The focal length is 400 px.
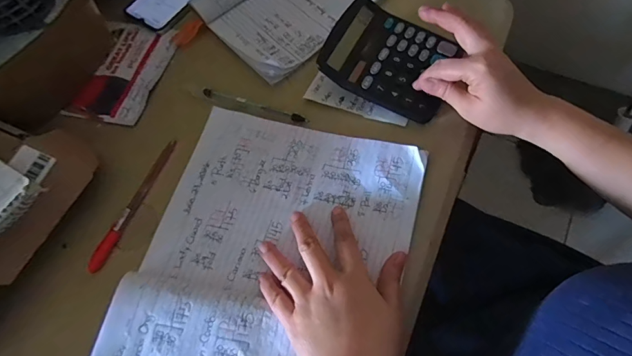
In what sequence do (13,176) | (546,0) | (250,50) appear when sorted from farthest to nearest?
(546,0), (250,50), (13,176)

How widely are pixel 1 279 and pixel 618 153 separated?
583 millimetres

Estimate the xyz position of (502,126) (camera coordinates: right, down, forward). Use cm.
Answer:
(18.9, -5.2, 38.2)

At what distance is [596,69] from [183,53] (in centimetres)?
116.3

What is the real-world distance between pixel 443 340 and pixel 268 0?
0.464m

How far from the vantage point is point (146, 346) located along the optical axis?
0.379m

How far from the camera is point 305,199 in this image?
42.3 centimetres

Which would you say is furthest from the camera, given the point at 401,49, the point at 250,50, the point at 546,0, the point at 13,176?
the point at 546,0

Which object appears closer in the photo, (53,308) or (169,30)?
(53,308)

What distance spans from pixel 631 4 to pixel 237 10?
999mm

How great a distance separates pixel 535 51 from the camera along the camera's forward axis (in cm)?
115.6

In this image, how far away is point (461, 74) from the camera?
378mm

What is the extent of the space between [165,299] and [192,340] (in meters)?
0.045

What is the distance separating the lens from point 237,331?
1.214 feet

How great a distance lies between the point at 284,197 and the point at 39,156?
0.786 feet

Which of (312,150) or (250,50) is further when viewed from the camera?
(250,50)

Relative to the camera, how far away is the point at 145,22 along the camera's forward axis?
55.2cm

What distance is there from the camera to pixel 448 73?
387 mm

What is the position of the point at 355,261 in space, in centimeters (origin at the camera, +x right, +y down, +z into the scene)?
(3.6, 7.2, 35.4)

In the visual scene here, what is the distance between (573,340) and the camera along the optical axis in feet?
0.805

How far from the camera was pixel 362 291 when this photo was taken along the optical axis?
336 mm

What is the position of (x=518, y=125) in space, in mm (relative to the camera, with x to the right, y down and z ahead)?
(201, -52, 374)

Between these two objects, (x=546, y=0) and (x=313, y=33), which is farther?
(x=546, y=0)
